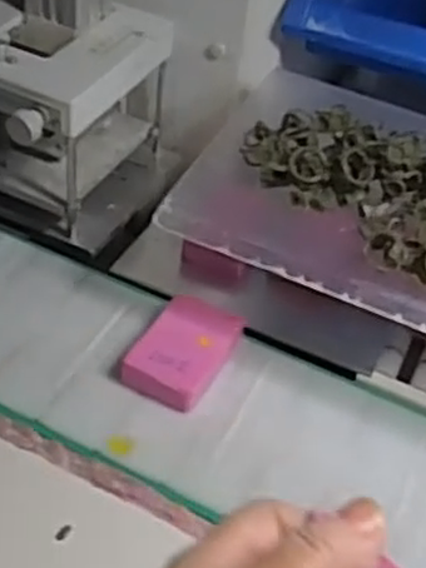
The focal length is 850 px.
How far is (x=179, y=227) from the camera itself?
45.4 cm

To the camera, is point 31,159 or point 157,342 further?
point 31,159

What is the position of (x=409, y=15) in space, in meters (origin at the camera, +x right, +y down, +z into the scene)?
(0.158, -0.217, 0.679)

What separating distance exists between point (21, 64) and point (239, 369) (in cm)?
22.7

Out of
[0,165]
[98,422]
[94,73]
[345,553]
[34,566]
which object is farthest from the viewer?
[0,165]

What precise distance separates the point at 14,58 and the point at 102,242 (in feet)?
0.43

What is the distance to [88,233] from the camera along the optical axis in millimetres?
571

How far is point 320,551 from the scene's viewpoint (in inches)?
9.63

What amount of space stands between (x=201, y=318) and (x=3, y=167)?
0.598ft

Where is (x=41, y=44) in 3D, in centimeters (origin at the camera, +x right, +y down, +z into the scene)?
(-11.6, -16.3, 57.3)

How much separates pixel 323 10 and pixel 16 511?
36.5 centimetres

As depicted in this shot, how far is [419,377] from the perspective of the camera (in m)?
0.52

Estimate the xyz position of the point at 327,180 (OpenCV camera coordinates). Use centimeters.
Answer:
(6.2, -5.6, 46.0)

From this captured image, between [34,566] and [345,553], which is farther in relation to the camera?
[34,566]

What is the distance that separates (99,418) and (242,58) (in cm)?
27.3

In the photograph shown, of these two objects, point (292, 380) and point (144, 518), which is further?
point (292, 380)

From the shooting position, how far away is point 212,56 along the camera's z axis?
0.60 m

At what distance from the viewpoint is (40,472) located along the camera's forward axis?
0.44 metres

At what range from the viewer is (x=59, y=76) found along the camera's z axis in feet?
1.66

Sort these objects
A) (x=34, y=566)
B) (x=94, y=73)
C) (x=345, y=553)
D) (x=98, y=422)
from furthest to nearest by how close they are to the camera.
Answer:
(x=94, y=73) > (x=98, y=422) > (x=34, y=566) > (x=345, y=553)

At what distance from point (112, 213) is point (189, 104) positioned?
0.341 feet

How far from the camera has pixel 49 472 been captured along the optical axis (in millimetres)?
441

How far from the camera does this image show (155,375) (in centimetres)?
46.1
